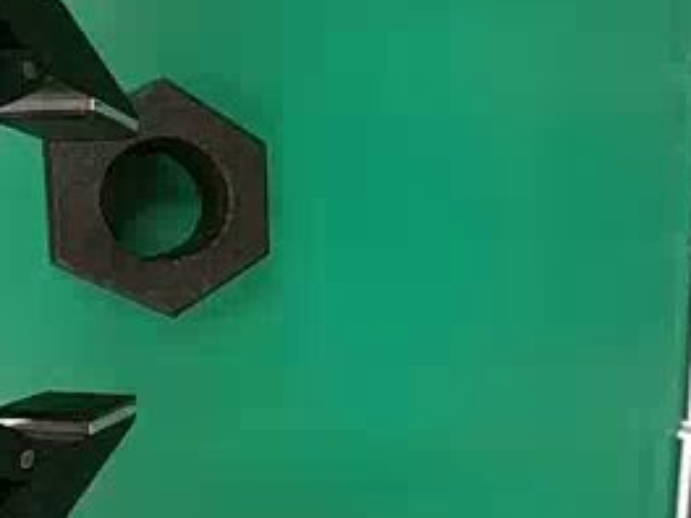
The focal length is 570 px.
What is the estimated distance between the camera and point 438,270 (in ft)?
1.192

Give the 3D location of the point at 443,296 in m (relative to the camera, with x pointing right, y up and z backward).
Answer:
(0.064, -0.025, -0.366)

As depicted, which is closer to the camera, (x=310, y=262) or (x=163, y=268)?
(x=163, y=268)

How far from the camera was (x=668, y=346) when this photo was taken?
18.89 inches

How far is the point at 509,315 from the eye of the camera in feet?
1.294

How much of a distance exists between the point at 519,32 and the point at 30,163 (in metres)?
0.312

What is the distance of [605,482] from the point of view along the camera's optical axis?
0.451 m

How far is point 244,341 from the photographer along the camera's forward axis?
0.304 meters

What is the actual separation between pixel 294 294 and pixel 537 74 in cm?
23.9

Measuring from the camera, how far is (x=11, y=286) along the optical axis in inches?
10.05

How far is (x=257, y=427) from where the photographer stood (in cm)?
31.0

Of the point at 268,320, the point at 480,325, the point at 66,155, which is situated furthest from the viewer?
the point at 480,325

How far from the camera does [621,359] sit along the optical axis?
45.3cm

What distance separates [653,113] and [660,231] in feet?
0.327

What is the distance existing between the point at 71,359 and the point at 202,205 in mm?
93

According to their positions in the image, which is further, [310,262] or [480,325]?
[480,325]

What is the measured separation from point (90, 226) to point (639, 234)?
41.7 cm

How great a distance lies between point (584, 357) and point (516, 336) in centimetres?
7.7

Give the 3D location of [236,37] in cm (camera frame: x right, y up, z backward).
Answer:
(-5.5, 11.3, -29.4)

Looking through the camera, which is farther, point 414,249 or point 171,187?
point 414,249

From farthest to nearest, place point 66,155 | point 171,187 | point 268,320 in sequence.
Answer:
point 268,320 > point 171,187 > point 66,155

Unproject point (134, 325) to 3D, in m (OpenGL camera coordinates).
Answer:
(-0.101, -0.032, -0.278)

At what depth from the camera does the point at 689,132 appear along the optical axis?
0.480m
